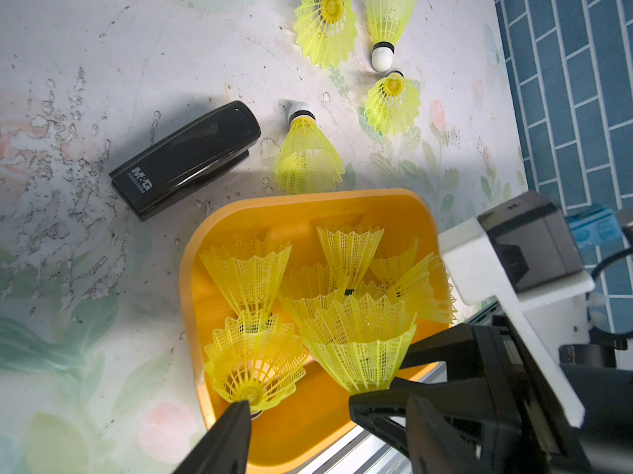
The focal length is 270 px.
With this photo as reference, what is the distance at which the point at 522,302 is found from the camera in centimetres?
10.1

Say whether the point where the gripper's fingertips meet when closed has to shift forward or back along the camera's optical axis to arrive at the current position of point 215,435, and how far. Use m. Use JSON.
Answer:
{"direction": "back", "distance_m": 0.020}

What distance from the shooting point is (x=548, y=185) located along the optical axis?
58.5 centimetres

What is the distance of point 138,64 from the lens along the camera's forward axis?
0.211 meters

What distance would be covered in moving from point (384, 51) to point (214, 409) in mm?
382

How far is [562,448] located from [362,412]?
0.092m

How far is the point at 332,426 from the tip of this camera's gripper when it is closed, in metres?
0.123

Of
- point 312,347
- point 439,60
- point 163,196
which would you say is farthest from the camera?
point 439,60

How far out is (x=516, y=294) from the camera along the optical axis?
10.5 centimetres

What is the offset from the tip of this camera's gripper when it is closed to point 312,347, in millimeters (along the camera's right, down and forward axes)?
(-7, 6, 63)

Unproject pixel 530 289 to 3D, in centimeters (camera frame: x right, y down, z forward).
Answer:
(8.7, 2.0, 10.3)

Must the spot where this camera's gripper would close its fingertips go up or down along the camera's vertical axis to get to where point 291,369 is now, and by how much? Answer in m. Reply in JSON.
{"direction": "down", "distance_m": 0.038}

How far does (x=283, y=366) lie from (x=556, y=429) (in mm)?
160

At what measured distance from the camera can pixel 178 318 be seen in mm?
200

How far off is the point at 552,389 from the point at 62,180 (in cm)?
28.4

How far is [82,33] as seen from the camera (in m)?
0.196

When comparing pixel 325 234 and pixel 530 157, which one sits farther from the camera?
pixel 530 157

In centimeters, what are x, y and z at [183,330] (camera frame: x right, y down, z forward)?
(-9.9, 6.6, 20.0)

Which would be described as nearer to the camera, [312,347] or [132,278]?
[312,347]

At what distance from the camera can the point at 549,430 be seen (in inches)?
4.39

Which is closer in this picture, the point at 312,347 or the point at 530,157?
the point at 312,347

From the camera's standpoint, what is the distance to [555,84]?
1.811 ft

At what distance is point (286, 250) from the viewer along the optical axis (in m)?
0.192

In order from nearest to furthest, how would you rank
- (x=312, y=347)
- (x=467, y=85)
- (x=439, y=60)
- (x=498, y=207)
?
(x=498, y=207)
(x=312, y=347)
(x=439, y=60)
(x=467, y=85)

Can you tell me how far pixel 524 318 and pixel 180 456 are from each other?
0.233 m

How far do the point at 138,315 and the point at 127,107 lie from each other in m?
0.140

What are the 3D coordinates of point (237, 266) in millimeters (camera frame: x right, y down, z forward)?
(-50, 18, 172)
